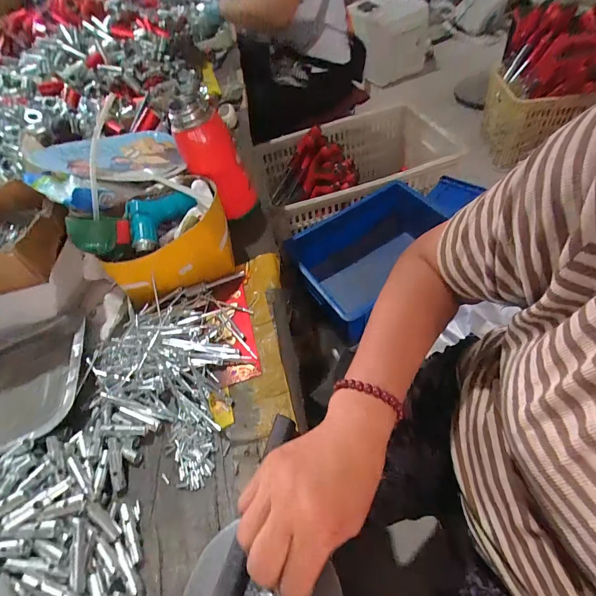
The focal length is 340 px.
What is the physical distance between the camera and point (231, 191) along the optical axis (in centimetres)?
54.4

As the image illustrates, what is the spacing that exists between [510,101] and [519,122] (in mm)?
108

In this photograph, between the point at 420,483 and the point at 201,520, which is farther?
the point at 420,483

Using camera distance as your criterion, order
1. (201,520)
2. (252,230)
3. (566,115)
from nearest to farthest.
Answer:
(201,520)
(252,230)
(566,115)

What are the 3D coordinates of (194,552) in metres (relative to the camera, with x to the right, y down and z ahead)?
(-0.090, 0.222, 0.295)

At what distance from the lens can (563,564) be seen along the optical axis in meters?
0.286

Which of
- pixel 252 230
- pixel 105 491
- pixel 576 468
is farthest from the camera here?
pixel 252 230

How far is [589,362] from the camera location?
221mm

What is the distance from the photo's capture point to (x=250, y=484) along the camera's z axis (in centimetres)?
26.6

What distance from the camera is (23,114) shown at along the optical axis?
81.4cm

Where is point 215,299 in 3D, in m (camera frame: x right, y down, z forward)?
(-0.115, 0.002, 0.470)

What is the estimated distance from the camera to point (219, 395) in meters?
0.381

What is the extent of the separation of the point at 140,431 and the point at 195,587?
0.508ft

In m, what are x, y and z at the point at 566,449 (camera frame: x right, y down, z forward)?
(0.188, 0.106, 0.237)

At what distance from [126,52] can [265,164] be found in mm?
617

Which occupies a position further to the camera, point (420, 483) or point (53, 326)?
point (53, 326)

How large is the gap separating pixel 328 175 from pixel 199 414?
1127mm

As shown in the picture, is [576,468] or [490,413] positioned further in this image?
[490,413]

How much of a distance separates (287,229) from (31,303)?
0.783 metres

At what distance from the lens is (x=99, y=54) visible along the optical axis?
1.081 m

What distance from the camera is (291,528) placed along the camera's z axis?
9.00 inches

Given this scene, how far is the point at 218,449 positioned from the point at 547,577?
12.49 inches

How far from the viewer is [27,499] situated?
310 millimetres
